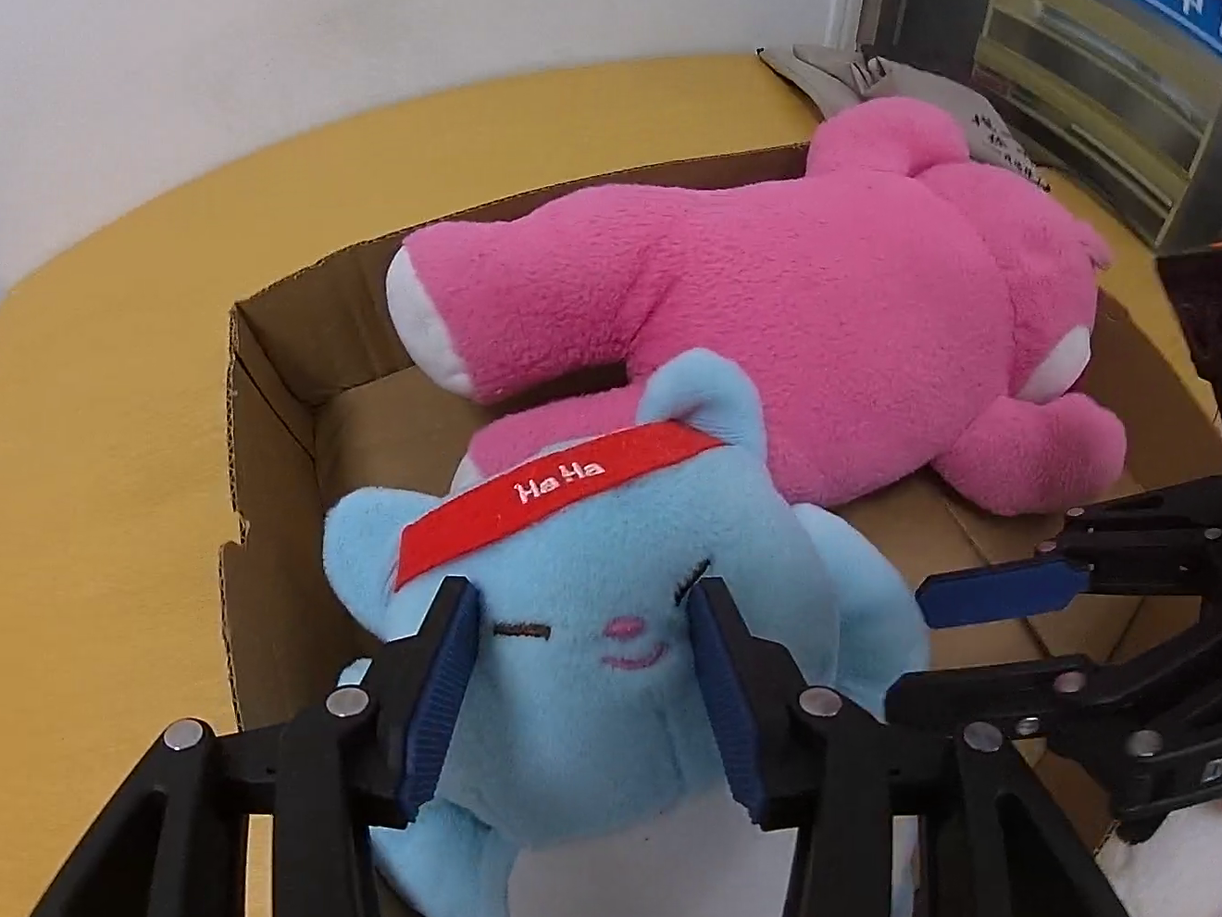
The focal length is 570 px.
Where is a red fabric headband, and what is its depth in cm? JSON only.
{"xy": [557, 498], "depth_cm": 12.5}
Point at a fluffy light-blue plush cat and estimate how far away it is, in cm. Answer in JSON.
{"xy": [576, 637], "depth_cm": 11.3}
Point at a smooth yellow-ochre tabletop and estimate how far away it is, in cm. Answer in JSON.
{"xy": [113, 359], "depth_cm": 32.9}
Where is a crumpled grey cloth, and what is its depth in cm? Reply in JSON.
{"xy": [900, 81], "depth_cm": 49.8}
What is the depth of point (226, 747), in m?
0.068
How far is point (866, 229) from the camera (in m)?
0.195
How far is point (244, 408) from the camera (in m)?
0.194
